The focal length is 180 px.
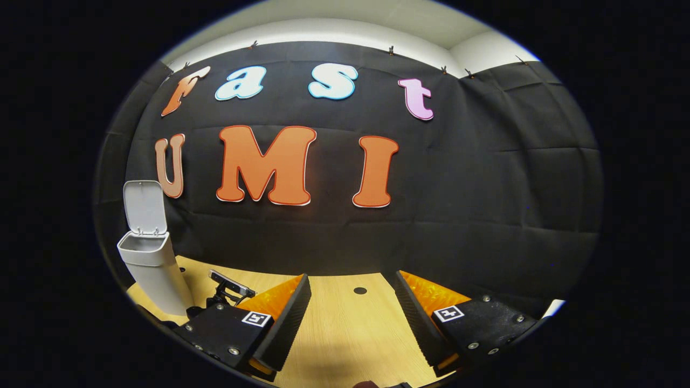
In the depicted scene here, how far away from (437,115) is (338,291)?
3.167ft

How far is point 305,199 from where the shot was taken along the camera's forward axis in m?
0.563

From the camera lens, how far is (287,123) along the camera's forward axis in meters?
0.513

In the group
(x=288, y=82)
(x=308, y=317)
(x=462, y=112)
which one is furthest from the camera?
(x=462, y=112)

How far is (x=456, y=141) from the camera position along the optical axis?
0.654m

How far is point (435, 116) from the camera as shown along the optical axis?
648 millimetres

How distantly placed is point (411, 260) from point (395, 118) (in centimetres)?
70.1

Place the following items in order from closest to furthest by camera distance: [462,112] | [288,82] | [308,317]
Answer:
[308,317]
[288,82]
[462,112]

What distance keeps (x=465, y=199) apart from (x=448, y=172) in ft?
0.592

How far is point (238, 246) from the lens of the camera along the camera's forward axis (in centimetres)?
54.8

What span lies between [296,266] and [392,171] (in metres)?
0.561

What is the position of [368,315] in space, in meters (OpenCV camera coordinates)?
(0.072, 0.414, 0.420)

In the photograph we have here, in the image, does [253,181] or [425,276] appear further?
[425,276]

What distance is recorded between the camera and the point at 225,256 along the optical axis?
54.4cm

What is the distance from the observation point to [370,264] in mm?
675

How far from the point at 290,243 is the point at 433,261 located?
666mm

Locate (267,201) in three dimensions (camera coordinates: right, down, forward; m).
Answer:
(-0.266, 0.012, 0.539)

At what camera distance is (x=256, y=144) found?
495mm

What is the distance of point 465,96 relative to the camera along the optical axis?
2.094 feet

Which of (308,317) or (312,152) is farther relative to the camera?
(312,152)

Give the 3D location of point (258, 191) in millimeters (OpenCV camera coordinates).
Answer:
(-291, -29, 522)

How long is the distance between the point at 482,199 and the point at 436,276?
20.48 inches

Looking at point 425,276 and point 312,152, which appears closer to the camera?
point 312,152
